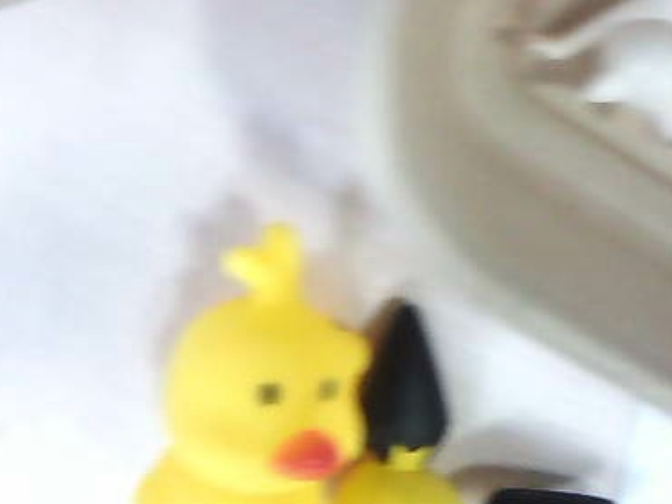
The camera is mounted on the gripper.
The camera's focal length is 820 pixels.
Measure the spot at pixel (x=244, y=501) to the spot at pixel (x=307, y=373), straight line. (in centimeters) 2.5
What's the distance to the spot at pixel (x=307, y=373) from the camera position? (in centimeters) 14.6
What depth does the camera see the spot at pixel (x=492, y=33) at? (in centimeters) 15.6
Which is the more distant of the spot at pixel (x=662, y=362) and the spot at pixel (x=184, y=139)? spot at pixel (x=184, y=139)
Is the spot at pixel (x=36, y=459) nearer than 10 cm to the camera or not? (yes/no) no
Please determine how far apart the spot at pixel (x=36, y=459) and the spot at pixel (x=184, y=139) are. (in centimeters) 7.8
